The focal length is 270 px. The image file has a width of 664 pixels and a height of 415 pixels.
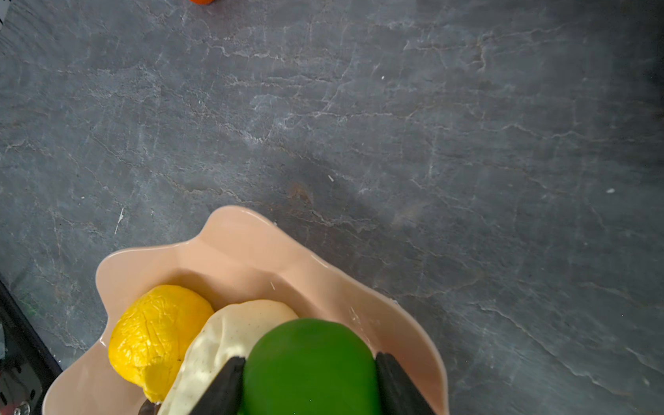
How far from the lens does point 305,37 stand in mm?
203

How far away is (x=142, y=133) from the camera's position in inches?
9.33

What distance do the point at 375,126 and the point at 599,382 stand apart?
176 mm

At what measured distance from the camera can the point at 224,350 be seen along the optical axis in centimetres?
11.8

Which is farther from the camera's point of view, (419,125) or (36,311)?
(36,311)

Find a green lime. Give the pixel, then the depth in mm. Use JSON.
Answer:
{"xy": [309, 387], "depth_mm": 77}

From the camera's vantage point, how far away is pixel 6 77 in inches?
11.92

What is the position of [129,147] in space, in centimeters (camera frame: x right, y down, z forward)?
(-19.5, -5.4, 24.0)

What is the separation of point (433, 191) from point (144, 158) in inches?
9.74

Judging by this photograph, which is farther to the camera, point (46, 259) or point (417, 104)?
point (46, 259)

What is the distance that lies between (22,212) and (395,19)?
16.85 inches

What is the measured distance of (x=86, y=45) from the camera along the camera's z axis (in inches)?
10.52

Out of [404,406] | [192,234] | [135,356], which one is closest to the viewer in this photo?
[404,406]

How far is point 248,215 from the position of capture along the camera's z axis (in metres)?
0.127

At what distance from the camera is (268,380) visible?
77 millimetres

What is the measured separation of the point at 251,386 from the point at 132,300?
0.134 metres

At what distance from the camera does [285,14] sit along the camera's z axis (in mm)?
209

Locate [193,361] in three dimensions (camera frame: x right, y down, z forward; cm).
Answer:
(-6.6, 6.8, 11.7)
